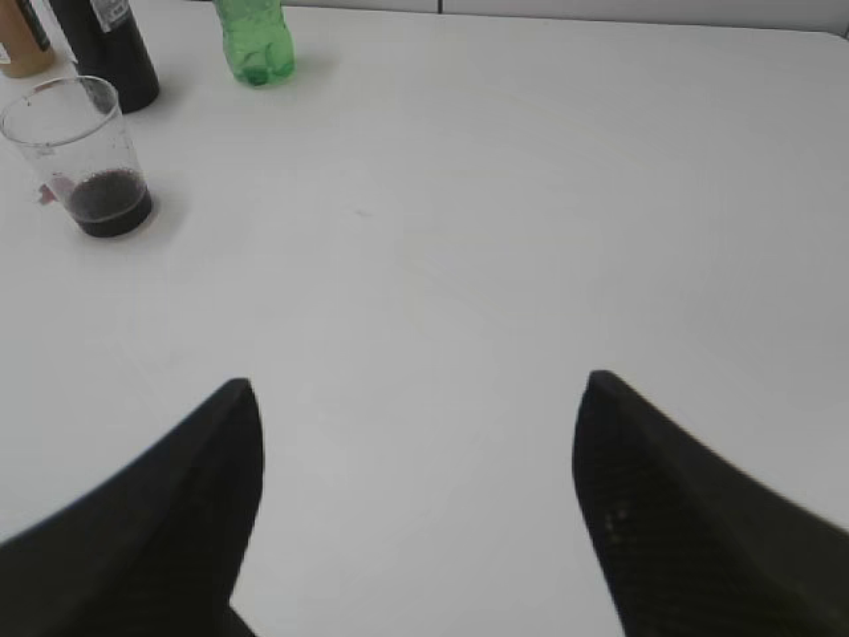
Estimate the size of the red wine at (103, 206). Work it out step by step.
Actual size ≈ 5.1 cm
Edge pixels: (77, 220), (145, 186)
Size in the image = √((145 − 77)² + (220 − 186)²) = 76 px
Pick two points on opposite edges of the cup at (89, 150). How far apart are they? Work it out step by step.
Actual size ≈ 6.4 cm
Edge pixels: (48, 186), (124, 122)
Size in the image = √((124 − 48)² + (186 − 122)²) = 99 px
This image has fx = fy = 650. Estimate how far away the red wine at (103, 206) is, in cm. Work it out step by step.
Distance = focal length × actual size / size in the image = 650 × 5.1 / 76 = 43.6 cm
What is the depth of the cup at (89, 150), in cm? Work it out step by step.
Distance = focal length × actual size / size in the image = 650 × 6.4 / 99 = 42.0 cm
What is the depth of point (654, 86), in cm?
56.1
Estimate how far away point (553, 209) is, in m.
0.474
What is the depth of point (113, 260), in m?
0.459
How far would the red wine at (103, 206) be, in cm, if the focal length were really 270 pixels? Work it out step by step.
Distance = focal length × actual size / size in the image = 270 × 5.1 / 76 = 18.1 cm
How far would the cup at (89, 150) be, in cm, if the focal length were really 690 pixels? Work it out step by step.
Distance = focal length × actual size / size in the image = 690 × 6.4 / 99 = 44.6 cm
